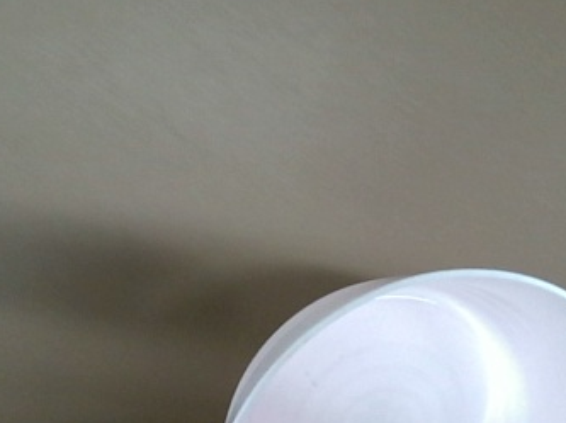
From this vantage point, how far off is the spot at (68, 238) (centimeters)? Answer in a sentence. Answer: Seen from the camera, the spot at (68, 238) lies at a depth of 26.1 centimeters.
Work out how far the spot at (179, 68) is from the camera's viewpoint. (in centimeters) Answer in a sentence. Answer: The camera sees the spot at (179, 68) at a depth of 26.3 centimeters.
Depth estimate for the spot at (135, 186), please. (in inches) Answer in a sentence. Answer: Measured from the camera, the spot at (135, 186) is 10.4 inches away.
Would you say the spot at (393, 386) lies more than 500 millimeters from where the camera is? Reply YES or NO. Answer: NO
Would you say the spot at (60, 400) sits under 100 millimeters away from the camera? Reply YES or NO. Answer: NO
